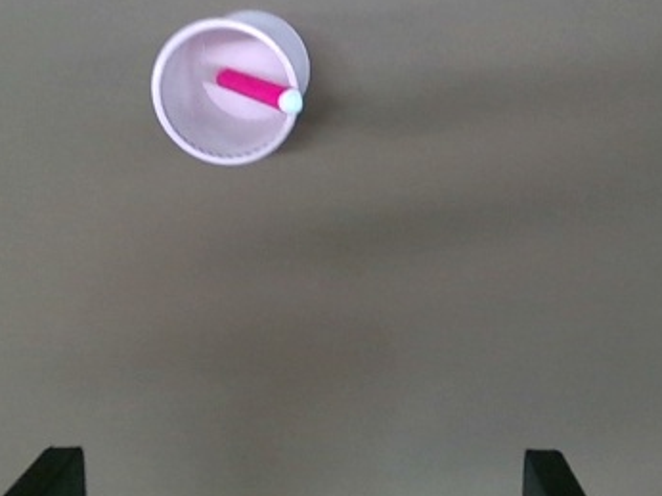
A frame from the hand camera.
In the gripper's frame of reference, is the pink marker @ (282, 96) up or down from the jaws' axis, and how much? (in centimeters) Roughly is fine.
9 cm up.
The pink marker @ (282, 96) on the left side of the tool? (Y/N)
Y
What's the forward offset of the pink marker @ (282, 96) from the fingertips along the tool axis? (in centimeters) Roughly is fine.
28 cm forward.
